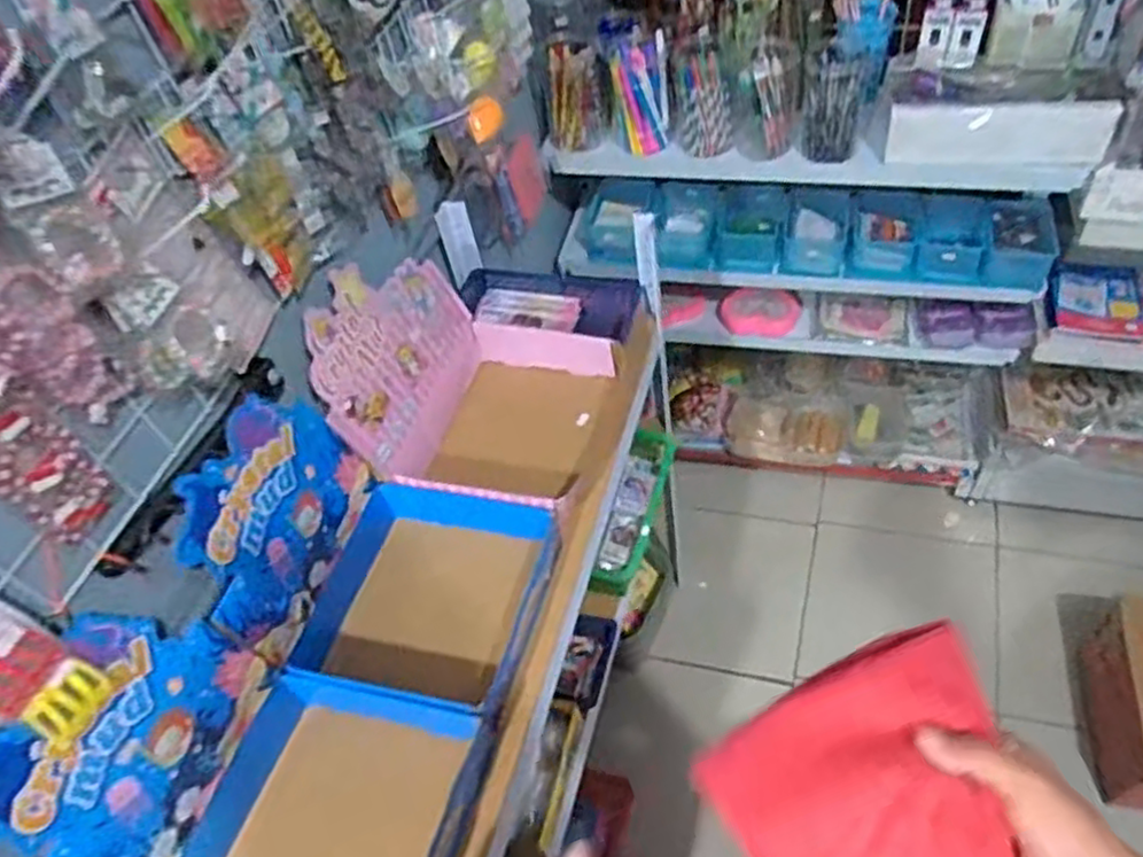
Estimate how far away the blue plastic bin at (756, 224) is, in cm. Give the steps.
Opposite edges: (752, 185), (753, 273)
Physical size ≈ 16.3 cm
Apparent size = √((753 − 752)² + (273 − 185)²) = 88 px
Focal length ≈ 770 px
Distance from the camera = focal length × physical size / apparent size = 770 × 16.3 / 88 = 142.6 cm
